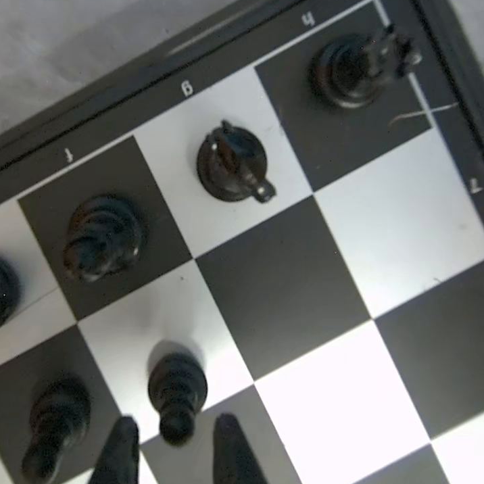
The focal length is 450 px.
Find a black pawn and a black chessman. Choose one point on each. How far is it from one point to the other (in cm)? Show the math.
Black pawn: pixel (176, 383), depth: about 11.5 cm
Black chessman: pixel (59, 414), depth: about 11.7 cm
Offset across the image: about 3.1 cm
Depth offset = 11.7 - 11.5 = 0.2 cm
Straight-line distance = sqrt(offset across the image^2 + depth offset^2) = sqrt(3.1^2 + 0.2^2) = 3.1 cm
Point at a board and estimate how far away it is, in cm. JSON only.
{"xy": [375, 310], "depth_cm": 12.2}
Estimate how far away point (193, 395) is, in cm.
11.5
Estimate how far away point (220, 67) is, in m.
0.120
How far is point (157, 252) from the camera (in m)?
0.122
